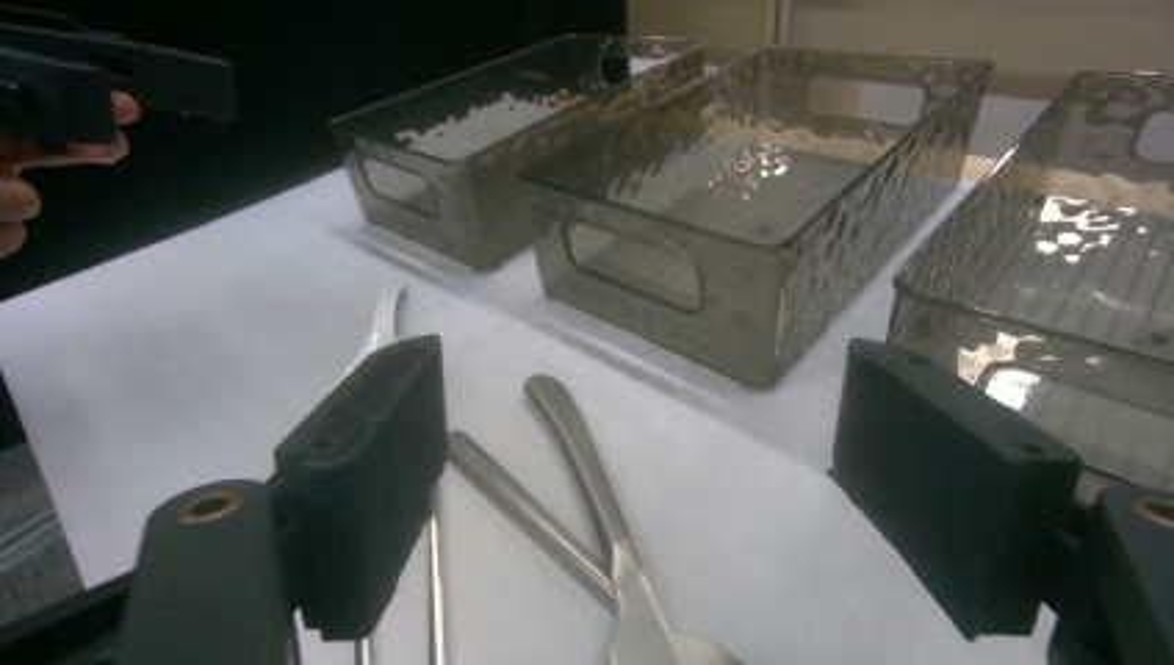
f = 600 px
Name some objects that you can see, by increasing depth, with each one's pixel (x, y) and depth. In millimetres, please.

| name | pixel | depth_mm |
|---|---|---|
| silver metal utensil | [640, 635] | 186 |
| silver metal utensil | [466, 455] | 263 |
| clear gray plastic bin | [1048, 286] | 308 |
| silver metal utensil | [383, 331] | 347 |
| clear gray plastic bin | [436, 164] | 349 |
| clear gray plastic bin | [724, 223] | 395 |

